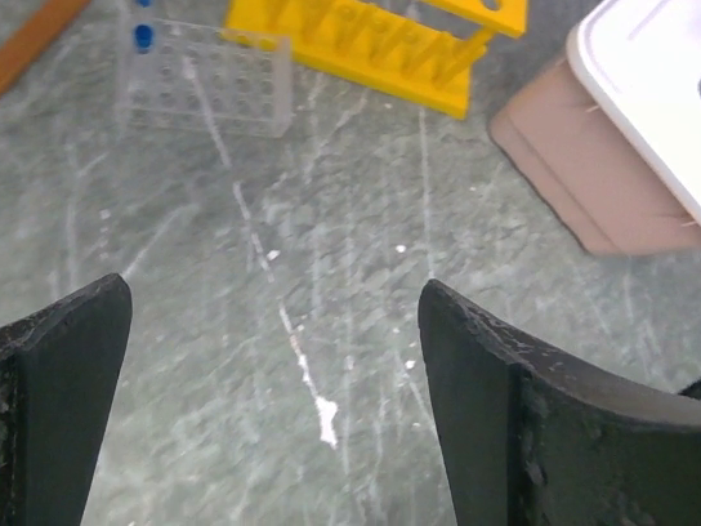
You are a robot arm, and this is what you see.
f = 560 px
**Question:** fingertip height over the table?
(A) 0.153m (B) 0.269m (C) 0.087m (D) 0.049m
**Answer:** B

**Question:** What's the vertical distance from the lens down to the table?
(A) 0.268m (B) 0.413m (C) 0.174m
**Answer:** B

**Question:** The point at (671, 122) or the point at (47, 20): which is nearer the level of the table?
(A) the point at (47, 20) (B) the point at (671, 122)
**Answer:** A

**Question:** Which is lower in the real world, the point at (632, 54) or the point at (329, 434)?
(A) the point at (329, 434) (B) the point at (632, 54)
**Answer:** A

